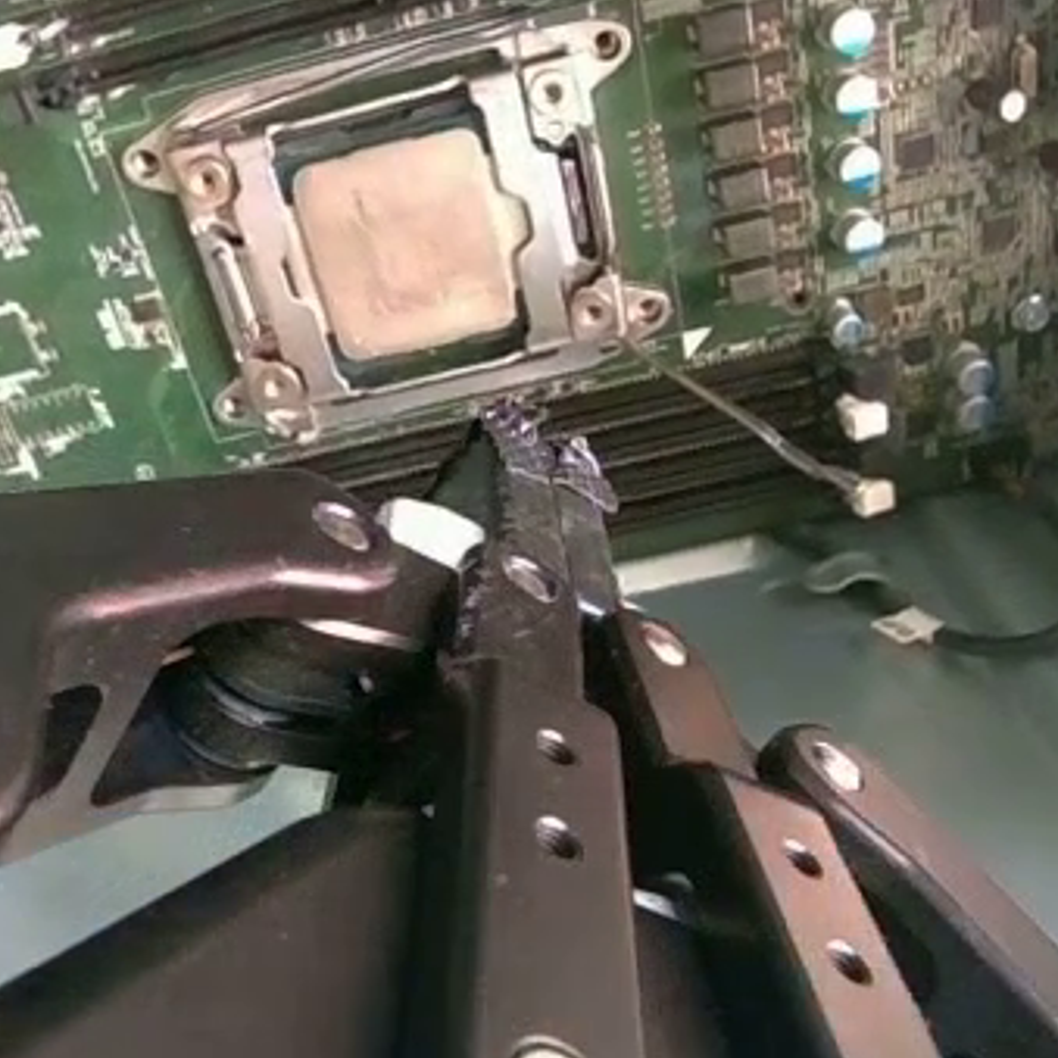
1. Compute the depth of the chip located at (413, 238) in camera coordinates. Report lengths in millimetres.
249mm
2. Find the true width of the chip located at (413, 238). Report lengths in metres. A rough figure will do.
0.04m
